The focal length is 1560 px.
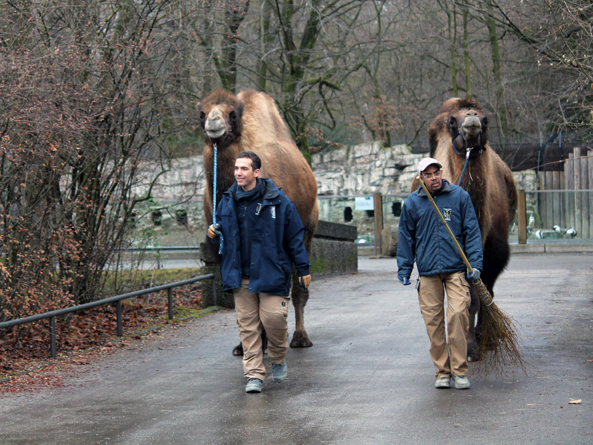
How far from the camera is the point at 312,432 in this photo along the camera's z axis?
33.4 ft

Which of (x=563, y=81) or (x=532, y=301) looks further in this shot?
(x=563, y=81)

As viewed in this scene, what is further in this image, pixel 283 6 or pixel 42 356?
pixel 283 6

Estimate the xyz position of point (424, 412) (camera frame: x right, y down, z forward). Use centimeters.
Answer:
(90, 133, 1098)

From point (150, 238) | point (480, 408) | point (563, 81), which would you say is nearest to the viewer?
point (480, 408)

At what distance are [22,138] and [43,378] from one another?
2524 millimetres

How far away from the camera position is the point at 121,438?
1024 cm

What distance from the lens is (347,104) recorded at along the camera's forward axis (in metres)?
66.4

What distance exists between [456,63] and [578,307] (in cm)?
4585

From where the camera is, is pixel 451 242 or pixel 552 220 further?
pixel 552 220

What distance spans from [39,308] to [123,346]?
116 cm

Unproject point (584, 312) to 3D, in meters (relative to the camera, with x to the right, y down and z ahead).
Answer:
(3.66, 1.15, 19.92)

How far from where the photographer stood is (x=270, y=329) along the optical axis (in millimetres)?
12776

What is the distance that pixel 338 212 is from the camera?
53131 mm

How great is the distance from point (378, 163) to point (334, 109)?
19.8m

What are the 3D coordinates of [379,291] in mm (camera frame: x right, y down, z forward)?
(1433, 1201, 27124)

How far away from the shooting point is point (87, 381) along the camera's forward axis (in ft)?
45.6

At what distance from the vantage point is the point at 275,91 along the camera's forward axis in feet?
137

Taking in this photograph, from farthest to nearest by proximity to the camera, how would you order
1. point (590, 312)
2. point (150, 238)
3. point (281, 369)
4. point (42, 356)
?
point (150, 238), point (590, 312), point (42, 356), point (281, 369)

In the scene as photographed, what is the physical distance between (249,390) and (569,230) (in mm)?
37915

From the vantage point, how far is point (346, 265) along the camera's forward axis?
116 feet

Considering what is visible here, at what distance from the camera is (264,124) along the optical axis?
17.0 metres

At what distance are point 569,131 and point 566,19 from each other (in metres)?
43.7
